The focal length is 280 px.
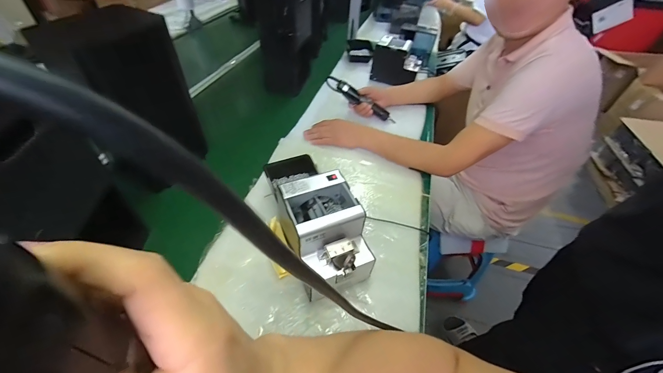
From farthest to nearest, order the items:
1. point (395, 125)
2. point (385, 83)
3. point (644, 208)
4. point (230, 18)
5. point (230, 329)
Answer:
point (230, 18)
point (385, 83)
point (395, 125)
point (644, 208)
point (230, 329)

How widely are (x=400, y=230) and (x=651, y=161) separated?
6.326 ft

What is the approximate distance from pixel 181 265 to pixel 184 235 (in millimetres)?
73

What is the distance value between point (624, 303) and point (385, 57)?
99.1 centimetres

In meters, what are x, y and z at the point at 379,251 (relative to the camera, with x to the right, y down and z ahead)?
(0.100, 0.137, 0.593)

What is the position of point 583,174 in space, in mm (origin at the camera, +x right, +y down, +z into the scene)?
(1774, -87, 1981)

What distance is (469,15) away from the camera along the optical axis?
1.81 metres

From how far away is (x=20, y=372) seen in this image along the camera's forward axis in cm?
7.5

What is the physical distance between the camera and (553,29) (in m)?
0.67

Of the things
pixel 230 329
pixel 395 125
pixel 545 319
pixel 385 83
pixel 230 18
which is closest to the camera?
pixel 230 329

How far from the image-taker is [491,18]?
0.73 m

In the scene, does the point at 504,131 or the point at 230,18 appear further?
the point at 230,18

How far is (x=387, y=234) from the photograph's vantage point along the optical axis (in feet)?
2.05

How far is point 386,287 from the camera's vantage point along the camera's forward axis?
21.54 inches

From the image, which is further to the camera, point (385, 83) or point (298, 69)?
point (385, 83)

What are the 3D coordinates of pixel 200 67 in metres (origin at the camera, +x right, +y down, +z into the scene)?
(-0.773, -0.704, 1.658)

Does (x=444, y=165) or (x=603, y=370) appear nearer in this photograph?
(x=603, y=370)

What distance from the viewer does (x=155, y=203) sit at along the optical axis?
660 mm

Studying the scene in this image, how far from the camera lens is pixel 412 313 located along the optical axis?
0.51 meters

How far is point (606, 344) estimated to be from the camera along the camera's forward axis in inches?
20.60

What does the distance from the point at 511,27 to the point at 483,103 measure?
21.3cm

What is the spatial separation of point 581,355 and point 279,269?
0.62 meters

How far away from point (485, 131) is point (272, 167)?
520 mm
